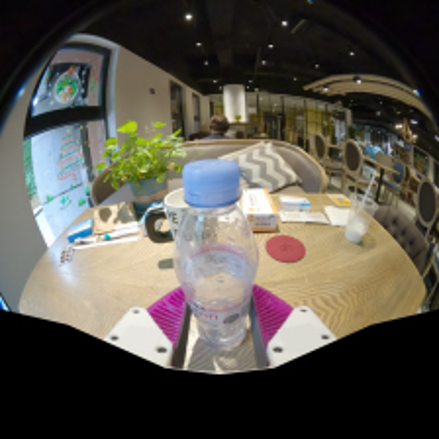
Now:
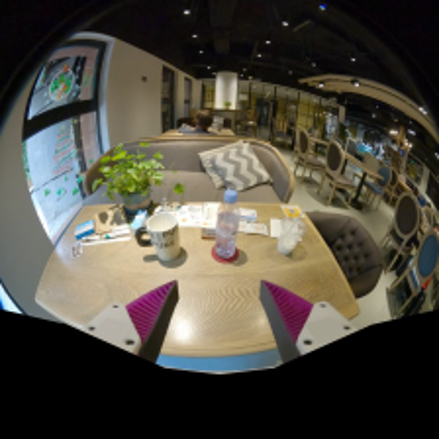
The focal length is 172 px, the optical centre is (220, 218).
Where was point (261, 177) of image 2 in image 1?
[290, 177]
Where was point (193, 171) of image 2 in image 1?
hidden
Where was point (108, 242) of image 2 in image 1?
[109, 243]
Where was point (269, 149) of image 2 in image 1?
[292, 149]
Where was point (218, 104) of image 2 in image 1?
[229, 118]
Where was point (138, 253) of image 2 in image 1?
[149, 257]
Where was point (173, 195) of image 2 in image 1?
hidden
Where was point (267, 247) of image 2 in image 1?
[334, 237]
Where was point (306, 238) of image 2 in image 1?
[367, 224]
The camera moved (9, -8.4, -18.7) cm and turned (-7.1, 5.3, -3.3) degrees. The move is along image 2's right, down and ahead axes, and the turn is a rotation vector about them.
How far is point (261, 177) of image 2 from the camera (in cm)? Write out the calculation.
Match in image 1: (290, 177)
Lens distortion: too large to triangulate
Depth by eye ≈ 137.4 cm
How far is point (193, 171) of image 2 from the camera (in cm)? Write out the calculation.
Match in image 1: hidden, so can't triangulate
Depth by eye ≈ 159.8 cm
